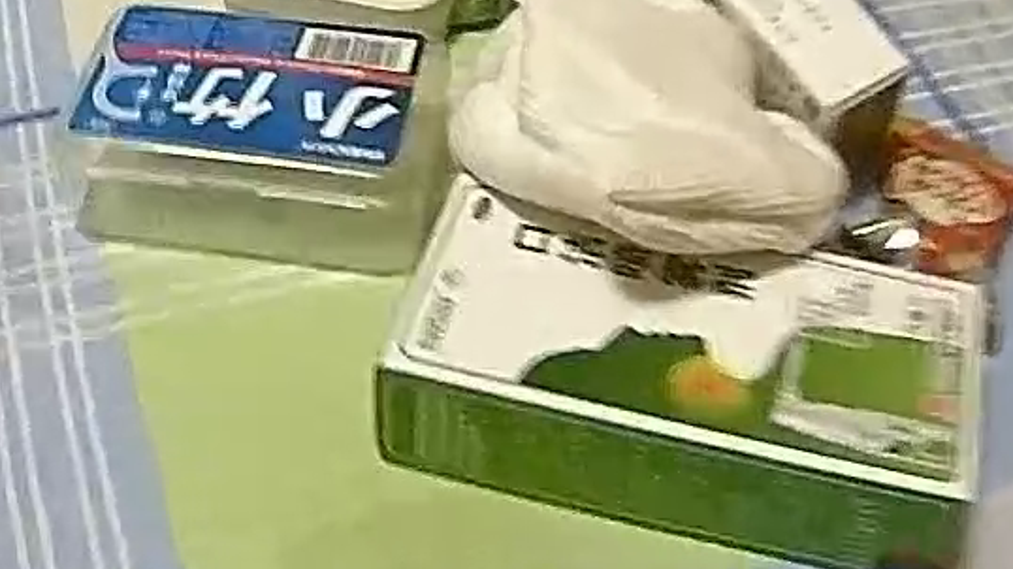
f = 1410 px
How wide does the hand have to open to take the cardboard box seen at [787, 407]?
2.1 in

